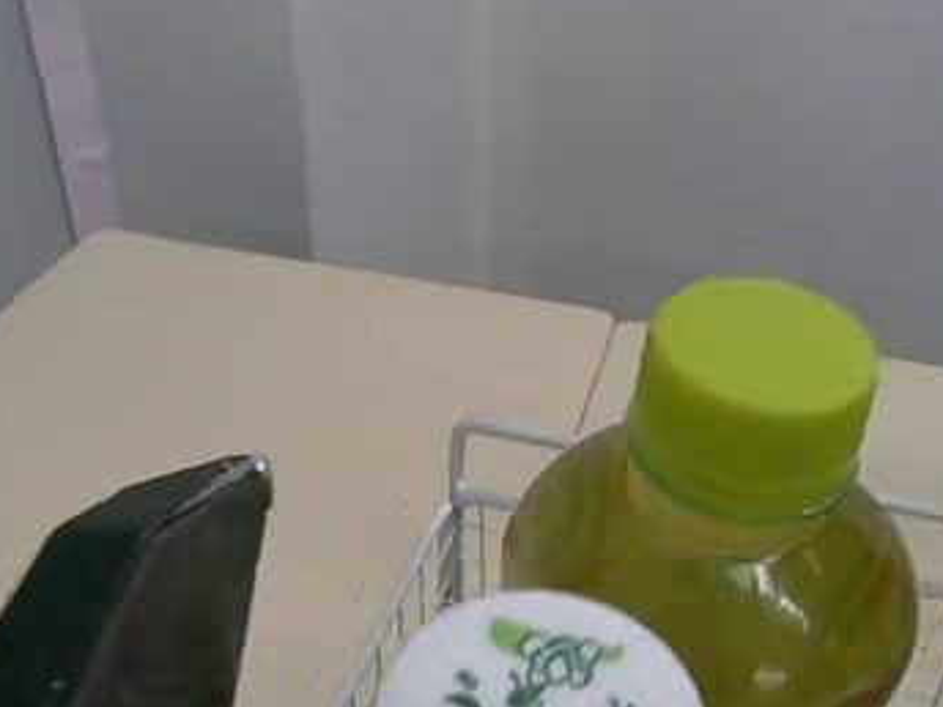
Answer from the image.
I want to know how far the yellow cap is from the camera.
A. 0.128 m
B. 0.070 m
A. 0.128 m

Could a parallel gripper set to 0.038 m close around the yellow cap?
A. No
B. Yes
B. Yes

